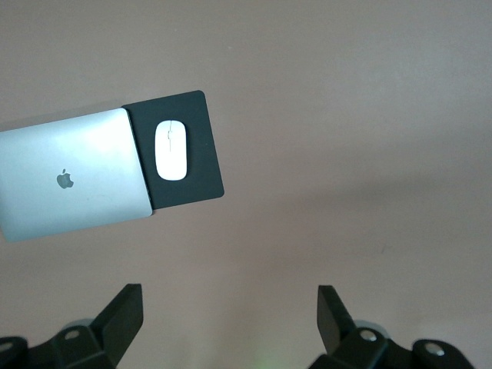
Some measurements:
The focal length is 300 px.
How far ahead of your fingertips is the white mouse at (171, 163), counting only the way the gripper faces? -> The white mouse at (171, 163): 40.3 centimetres.
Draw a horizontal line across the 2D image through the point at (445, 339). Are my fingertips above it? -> Yes.
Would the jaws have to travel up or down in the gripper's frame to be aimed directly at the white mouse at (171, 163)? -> The gripper should go up.
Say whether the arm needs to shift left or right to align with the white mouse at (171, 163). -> Going by the photo, left.
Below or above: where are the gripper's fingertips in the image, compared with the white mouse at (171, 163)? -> In the image, the gripper's fingertips are below the white mouse at (171, 163).
